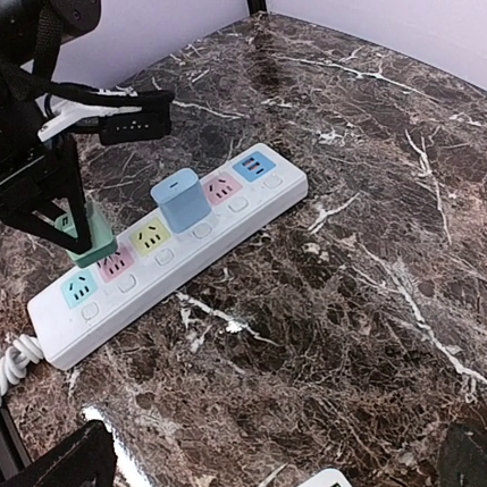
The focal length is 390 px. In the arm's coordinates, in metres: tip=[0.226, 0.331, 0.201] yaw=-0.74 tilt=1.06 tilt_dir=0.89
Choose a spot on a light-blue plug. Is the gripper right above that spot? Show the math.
Light-blue plug: at (181, 199)
Where the gripper would land: (306, 475)
Error right in the picture ≈ -0.097 m
Error up in the picture ≈ 0.213 m
Picture right, in the arm's axes = (cos(yaw), sin(yaw)) = (cos(-0.74), sin(-0.74)) = (0.738, -0.674)
Picture up, in the arm's axes = (-sin(yaw), cos(yaw)) = (0.674, 0.738)
Move = error right × picture right + error up × picture up = -0.097 × (0.738, -0.674) + 0.213 × (0.674, 0.738) = (0.072, 0.223) m
Goal = tip + move = (0.226, 0.331) + (0.072, 0.223) = (0.298, 0.554) m
Length of the move = √(0.072² + 0.223²) = 0.234 m
Lined up (within 0.02 m)? 0.234 ≥ 0.02, so no
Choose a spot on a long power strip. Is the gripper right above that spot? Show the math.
Long power strip: at (95, 301)
Where the gripper would land: (306, 475)
Error right in the picture ≈ -0.181 m
Error up in the picture ≈ 0.136 m
Picture right, in the arm's axes = (cos(yaw), sin(yaw)) = (cos(-0.74), sin(-0.74)) = (0.738, -0.674)
Picture up, in the arm's axes = (-sin(yaw), cos(yaw)) = (0.674, 0.738)
Move = error right × picture right + error up × picture up = -0.181 × (0.738, -0.674) + 0.136 × (0.674, 0.738) = (-0.042, 0.222) m
Goal = tip + move = (0.226, 0.331) + (-0.042, 0.222) = (0.184, 0.553) m
Length of the move = √((-0.042)² + 0.222²) = 0.226 m
Lined up (within 0.02 m)? 0.226 ≥ 0.02, so no
